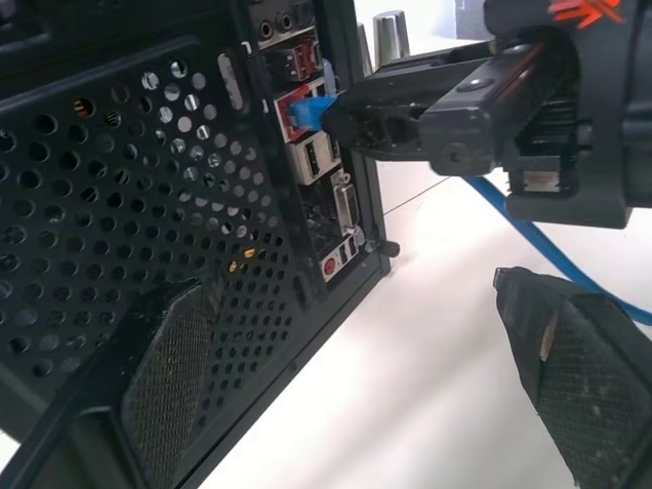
farther from lens, the surface at <579, 200> or the surface at <574, 307>: The surface at <579, 200>.
Euclidean the surface at <579, 200>–the surface at <432, 377>: 0.128 metres.
closer: the perforated panel at <131, 192> or the surface at <432, 377>: The perforated panel at <131, 192>.
camera range to the surface at <212, 175>: 0.151 metres.
